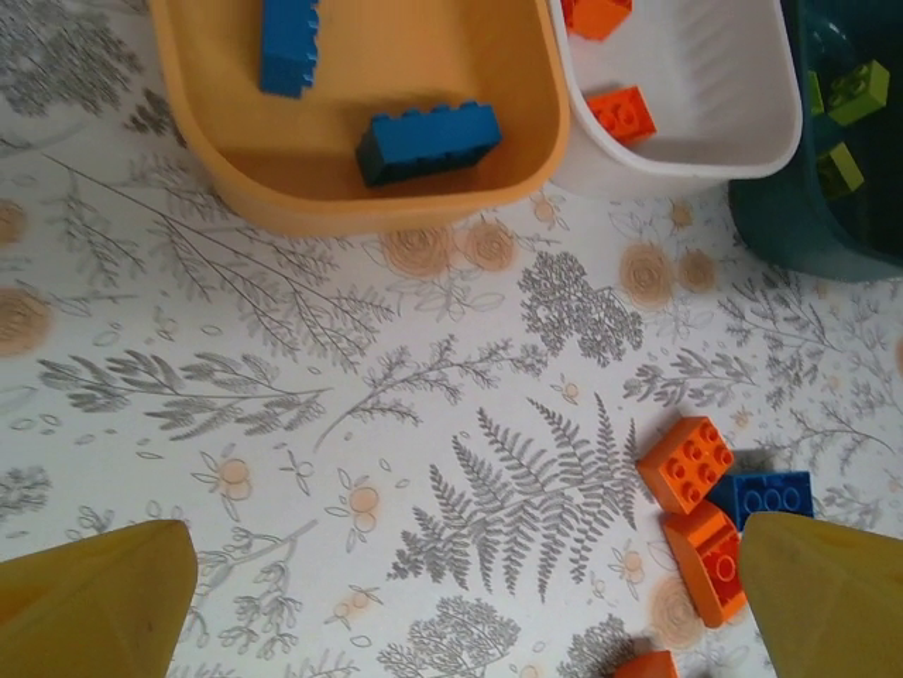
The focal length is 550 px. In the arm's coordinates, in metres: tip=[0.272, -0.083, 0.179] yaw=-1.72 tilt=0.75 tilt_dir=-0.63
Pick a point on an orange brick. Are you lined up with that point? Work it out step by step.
Orange brick: at (687, 464)
Spot straight below the gripper: (318, 487)
Gap right in the picture ≈ 0.196 m
Gap up in the picture ≈ 0.005 m
Picture right, in the arm's axes = (cos(yaw), sin(yaw)) = (cos(-1.72), sin(-1.72)) = (-0.149, -0.989)
Picture up, in the arm's axes = (-sin(yaw), cos(yaw)) = (0.989, -0.149)
Move = gap right × picture right + gap up × picture up = 0.196 × (-0.149, -0.989) + 0.005 × (0.989, -0.149) = (-0.024, -0.195) m
Goal = tip + move = (0.272, -0.083) + (-0.024, -0.195) = (0.248, -0.278) m
Distance to move = √((-0.024)² + (-0.195)²) = 0.196 m
Lined up (within 0.02 m)? 0.196 ≥ 0.02, so no
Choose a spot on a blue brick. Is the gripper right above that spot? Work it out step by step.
Blue brick: at (762, 497)
Spot straight below the gripper: (318, 487)
Gap right in the picture ≈ 0.250 m
Gap up in the picture ≈ -0.016 m
Picture right, in the arm's axes = (cos(yaw), sin(yaw)) = (cos(-1.72), sin(-1.72)) = (-0.149, -0.989)
Picture up, in the arm's axes = (-sin(yaw), cos(yaw)) = (0.989, -0.149)
Move = gap right × picture right + gap up × picture up = 0.250 × (-0.149, -0.989) + (-0.016) × (0.989, -0.149) = (-0.053, -0.245) m
Goal = tip + move = (0.272, -0.083) + (-0.053, -0.245) = (0.219, -0.328) m
Distance to move = √((-0.053)² + (-0.245)²) = 0.251 m
Lined up (within 0.02 m)? 0.251 ≥ 0.02, so no
